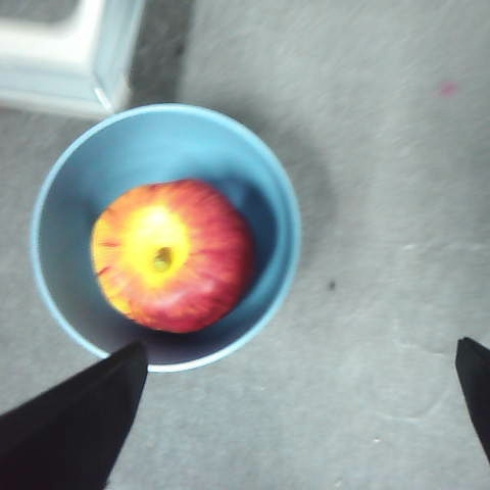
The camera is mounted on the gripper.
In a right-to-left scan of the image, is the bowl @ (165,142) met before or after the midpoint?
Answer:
after
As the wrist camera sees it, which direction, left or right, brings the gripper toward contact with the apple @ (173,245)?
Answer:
left
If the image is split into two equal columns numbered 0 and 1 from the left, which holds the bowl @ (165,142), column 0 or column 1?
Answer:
column 0
